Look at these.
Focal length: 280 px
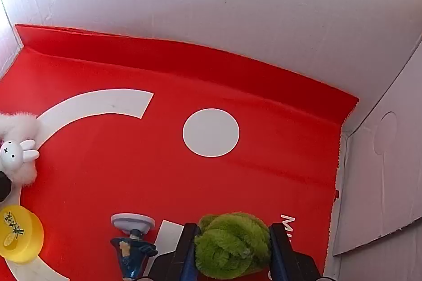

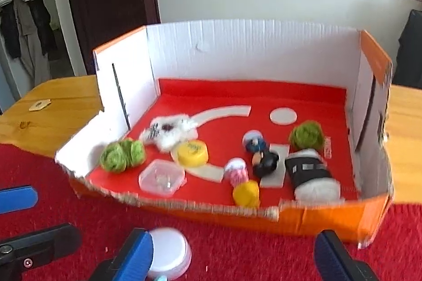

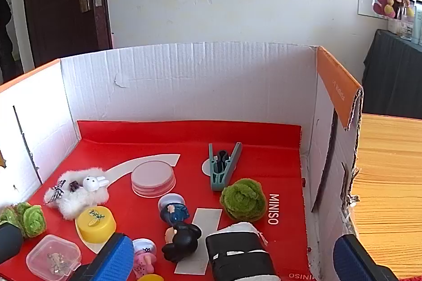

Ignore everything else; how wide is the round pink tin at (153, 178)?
3.8 cm.
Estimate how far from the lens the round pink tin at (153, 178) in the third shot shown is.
23.3 cm.
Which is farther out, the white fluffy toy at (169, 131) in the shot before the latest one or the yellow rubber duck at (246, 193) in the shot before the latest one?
The white fluffy toy.
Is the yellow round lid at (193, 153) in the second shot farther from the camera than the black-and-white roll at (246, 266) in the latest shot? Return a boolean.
True
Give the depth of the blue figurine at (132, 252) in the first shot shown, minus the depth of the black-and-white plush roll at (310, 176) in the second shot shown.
-10.1 cm.
